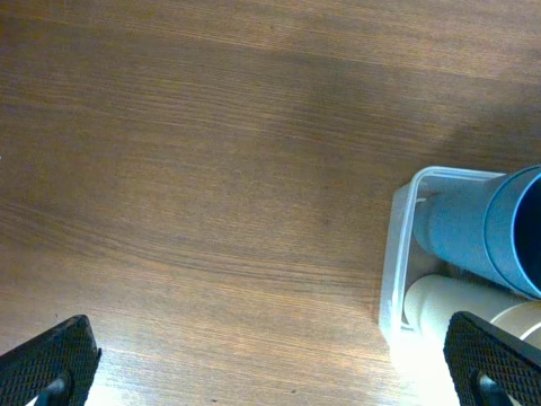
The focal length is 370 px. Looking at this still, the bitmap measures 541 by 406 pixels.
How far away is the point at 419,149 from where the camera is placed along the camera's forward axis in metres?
0.416

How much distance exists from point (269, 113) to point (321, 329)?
10.03 inches

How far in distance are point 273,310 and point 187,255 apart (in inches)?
4.59

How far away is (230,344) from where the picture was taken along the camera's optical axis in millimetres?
415

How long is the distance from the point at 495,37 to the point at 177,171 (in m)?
0.402

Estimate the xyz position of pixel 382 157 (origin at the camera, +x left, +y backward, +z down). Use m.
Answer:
(-0.128, -0.418, -0.052)

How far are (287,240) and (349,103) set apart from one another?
17.5 cm

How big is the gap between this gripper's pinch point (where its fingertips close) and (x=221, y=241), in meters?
0.332

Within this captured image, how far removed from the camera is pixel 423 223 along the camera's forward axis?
1.209 ft

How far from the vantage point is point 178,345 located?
0.418m

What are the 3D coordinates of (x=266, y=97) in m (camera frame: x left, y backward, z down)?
(0.005, -0.429, -0.123)

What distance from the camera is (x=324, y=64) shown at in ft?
1.403

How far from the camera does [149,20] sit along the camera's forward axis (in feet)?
1.451

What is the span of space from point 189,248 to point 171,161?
10.4 cm

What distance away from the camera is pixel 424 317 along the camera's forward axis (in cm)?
33.2

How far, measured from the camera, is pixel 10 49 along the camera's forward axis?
44.9 centimetres

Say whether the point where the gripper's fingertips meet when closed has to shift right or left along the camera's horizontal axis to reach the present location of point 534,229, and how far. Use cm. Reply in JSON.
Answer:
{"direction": "right", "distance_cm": 21.6}

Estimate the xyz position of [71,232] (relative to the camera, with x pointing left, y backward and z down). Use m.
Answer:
(0.235, -0.432, 0.035)

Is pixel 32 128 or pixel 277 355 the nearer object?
pixel 277 355

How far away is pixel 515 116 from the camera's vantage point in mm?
413

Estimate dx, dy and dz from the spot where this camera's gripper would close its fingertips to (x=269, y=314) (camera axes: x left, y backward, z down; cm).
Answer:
(0.1, -31.9, 9.2)

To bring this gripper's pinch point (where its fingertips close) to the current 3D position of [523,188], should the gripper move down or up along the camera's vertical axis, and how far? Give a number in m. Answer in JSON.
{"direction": "up", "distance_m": 0.042}

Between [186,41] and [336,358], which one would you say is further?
[186,41]

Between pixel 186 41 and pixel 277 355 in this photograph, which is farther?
pixel 186 41

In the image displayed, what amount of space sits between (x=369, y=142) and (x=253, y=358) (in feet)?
0.914
